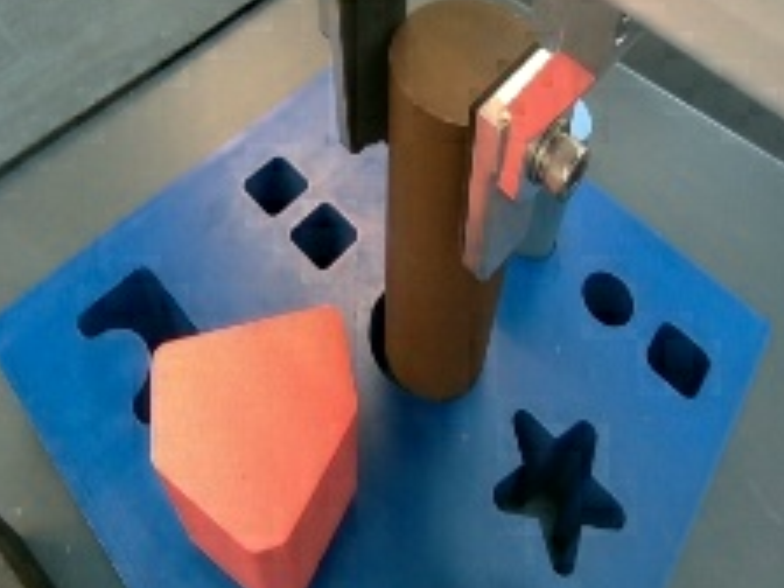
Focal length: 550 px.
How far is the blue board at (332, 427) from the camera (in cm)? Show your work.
Real size ≈ 24.9 cm
Edge pixels: (26, 298), (671, 570)
Size in pixels = sqrt((671 - 26)^2 + (570 - 298)^2) = 700 px
Depth = focal length * real size / size in pixels = 550 * 24.9 / 700 = 19.6 cm
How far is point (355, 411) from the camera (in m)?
0.145
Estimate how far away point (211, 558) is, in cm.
15.9
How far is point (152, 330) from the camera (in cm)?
24.1
